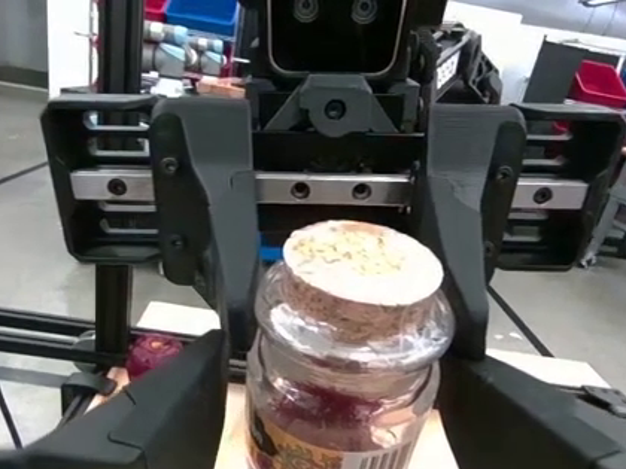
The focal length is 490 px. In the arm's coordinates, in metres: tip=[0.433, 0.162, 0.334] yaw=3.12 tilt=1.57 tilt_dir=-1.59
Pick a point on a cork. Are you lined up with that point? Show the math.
Cork: at (364, 274)
Going straight down, the gripper lands at: (335, 352)
Error right in the image: about -0.001 m
Error up in the image: about -0.016 m (measured parallel to the ground, though from here the point appears above the landing spot)
Image right, in the arm's axes = (cos(yaw), sin(yaw)) = (cos(3.12), sin(3.12)) = (-1.000, 0.022)
Image up, in the arm's axes = (-sin(yaw), cos(yaw)) = (-0.022, -1.000)
Move = error right * image right + error up * image up = -0.001 * (-1.000, 0.022) + (-0.016) * (-0.022, -1.000) = (0.001, 0.016) m
Target = tip + move = (0.433, 0.162) + (0.001, 0.016) = (0.434, 0.178) m
Distance to move = sqrt(0.001^2 + 0.016^2) = 0.016 m
Lined up (within 0.02 m)? 0.016 < 0.02, so yes
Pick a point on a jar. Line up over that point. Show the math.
Jar: at (348, 352)
Going straight down, the gripper lands at: (335, 352)
Error right in the image: about -0.002 m
Error up in the image: about -0.024 m
Image right, in the arm's axes = (cos(yaw), sin(yaw)) = (cos(3.12), sin(3.12)) = (-1.000, 0.022)
Image up, in the arm's axes = (-sin(yaw), cos(yaw)) = (-0.022, -1.000)
Move = error right * image right + error up * image up = -0.002 * (-1.000, 0.022) + (-0.024) * (-0.022, -1.000) = (0.003, 0.024) m
Target = tip + move = (0.433, 0.162) + (0.003, 0.024) = (0.436, 0.186) m
Distance to move = sqrt(0.003^2 + 0.024^2) = 0.024 m
Lined up already (within 0.02 m)? 0.024 >= 0.02, so no
